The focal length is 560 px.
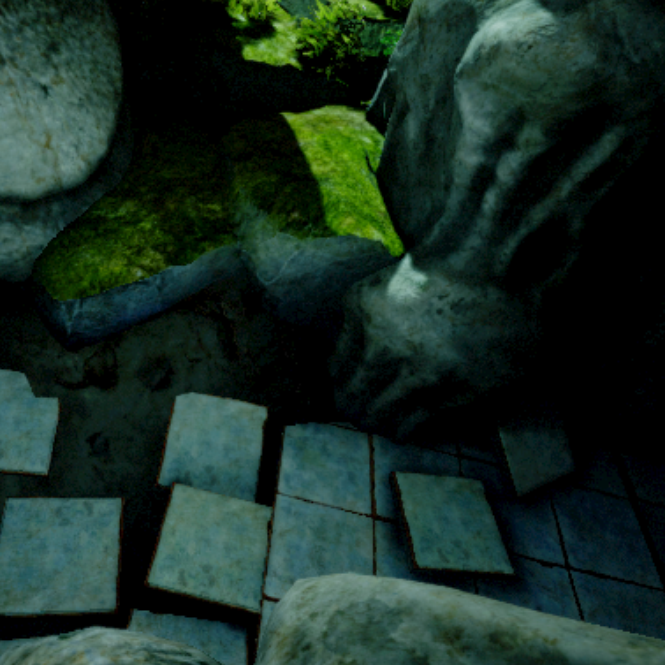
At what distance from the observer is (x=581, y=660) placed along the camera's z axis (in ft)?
3.12

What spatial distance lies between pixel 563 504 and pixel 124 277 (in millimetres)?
4191

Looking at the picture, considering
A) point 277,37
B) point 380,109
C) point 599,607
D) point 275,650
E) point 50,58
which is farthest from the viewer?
point 277,37

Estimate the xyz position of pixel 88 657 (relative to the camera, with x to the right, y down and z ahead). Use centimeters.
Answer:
(-66, 88, 146)

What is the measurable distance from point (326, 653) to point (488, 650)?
276 mm

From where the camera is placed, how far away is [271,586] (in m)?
3.89

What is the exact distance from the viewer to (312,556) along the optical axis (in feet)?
13.6

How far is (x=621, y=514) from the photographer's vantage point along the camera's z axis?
545 centimetres

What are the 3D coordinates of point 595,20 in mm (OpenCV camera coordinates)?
(1451, -1775, 3430)

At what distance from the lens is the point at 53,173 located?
3.74 meters

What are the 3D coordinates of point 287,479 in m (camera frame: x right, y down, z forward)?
(-0.39, 1.17, 4.55)

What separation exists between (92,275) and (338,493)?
2.57 meters

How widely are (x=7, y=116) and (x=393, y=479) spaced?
396cm

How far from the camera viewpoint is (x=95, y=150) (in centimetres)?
407

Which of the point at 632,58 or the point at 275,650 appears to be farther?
the point at 632,58

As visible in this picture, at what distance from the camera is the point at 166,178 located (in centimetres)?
466

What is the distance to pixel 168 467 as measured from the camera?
14.0ft

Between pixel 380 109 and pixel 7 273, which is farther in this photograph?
pixel 380 109

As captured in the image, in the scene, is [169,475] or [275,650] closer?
[275,650]

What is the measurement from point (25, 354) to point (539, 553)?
4.39m

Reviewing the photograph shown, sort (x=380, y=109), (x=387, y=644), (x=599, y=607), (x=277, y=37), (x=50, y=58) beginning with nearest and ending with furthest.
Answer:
(x=387, y=644), (x=50, y=58), (x=599, y=607), (x=380, y=109), (x=277, y=37)

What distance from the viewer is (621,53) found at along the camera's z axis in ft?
11.3

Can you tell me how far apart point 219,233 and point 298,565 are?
2.55 metres
